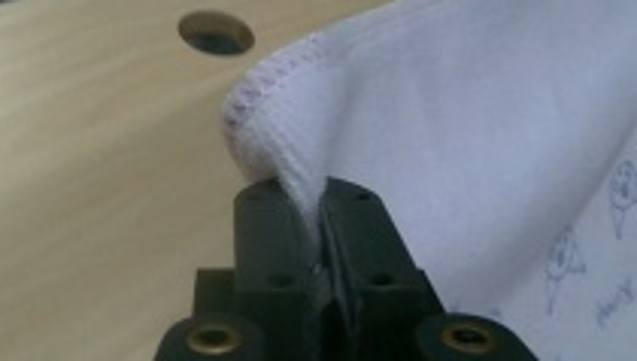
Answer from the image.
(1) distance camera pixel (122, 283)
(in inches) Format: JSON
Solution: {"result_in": 10.6}
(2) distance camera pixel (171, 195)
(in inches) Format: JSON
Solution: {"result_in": 12.3}
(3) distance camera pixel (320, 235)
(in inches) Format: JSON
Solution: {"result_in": 4.2}
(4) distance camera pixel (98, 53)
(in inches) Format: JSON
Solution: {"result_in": 14.5}
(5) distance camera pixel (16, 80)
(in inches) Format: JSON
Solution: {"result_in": 13.2}
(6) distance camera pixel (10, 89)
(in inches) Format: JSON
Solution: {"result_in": 12.9}
